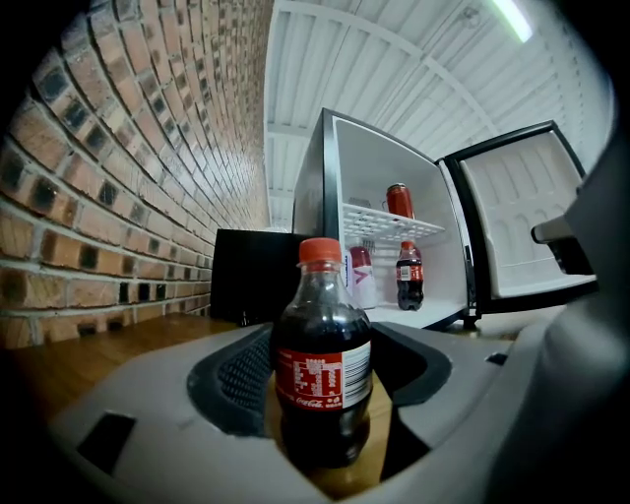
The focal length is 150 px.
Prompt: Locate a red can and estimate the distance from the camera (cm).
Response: (400, 200), 34.0 cm

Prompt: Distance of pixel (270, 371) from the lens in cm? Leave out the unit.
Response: 9.1

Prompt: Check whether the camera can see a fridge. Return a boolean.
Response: True

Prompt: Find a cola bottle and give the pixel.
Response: (322, 364)

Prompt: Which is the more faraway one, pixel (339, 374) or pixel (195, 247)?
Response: pixel (195, 247)

